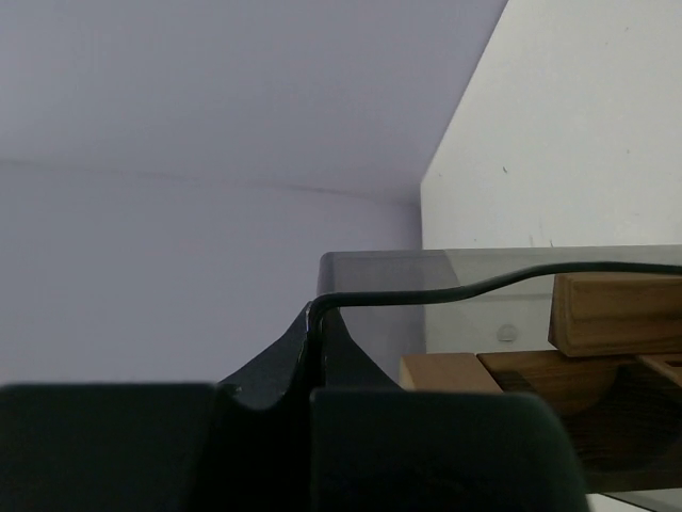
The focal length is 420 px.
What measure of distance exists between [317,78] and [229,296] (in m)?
0.323

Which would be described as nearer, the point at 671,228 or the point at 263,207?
the point at 671,228

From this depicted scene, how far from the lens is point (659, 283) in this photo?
0.146 m

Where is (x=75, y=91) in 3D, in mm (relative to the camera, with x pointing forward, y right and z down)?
(521, -334, -212)

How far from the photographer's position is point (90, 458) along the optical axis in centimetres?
3.0

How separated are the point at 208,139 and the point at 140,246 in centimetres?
19.4

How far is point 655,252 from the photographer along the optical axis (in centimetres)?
19.4

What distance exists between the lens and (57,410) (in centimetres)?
3.2

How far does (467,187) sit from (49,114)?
55.0cm

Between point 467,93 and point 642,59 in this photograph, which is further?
point 467,93

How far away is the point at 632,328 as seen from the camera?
0.476 ft

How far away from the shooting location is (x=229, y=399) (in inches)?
1.51

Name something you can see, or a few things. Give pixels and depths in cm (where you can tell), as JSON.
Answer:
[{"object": "container wall", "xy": [384, 288]}, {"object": "light tan cuboid", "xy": [616, 313], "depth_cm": 14.5}]

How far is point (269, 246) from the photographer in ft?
2.138

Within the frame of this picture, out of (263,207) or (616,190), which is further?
(263,207)

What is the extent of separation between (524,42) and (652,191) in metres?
0.213

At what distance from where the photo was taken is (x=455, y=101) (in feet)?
1.737

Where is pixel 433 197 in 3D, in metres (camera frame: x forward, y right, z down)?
(0.603, 0.136, -0.088)
